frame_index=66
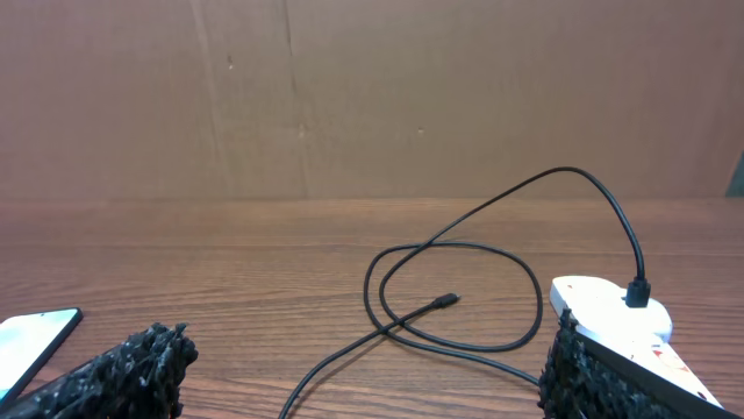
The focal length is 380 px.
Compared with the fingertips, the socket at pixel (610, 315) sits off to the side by 184 mm to the right.
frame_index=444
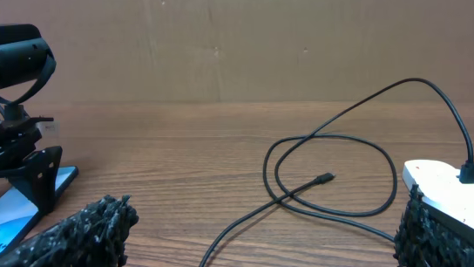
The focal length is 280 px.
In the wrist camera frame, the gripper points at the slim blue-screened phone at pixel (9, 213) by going down.
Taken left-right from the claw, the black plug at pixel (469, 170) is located 201 mm to the right.
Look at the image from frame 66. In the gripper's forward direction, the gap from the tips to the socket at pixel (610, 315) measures 156 mm.
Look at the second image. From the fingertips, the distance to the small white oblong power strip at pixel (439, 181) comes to 276 mm.
